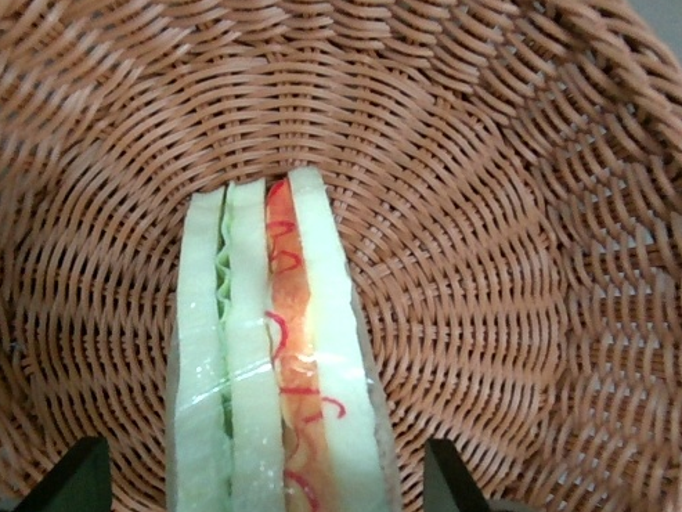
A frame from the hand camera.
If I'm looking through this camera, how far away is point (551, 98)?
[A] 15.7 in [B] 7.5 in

B

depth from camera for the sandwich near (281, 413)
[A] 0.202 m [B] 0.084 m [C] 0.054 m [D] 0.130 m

D

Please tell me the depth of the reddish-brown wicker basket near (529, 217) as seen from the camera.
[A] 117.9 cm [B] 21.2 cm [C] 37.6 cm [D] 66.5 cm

B

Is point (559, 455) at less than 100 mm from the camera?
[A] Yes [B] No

B

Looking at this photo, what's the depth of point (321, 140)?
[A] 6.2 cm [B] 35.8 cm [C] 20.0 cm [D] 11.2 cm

C

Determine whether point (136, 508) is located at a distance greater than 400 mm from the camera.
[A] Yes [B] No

B

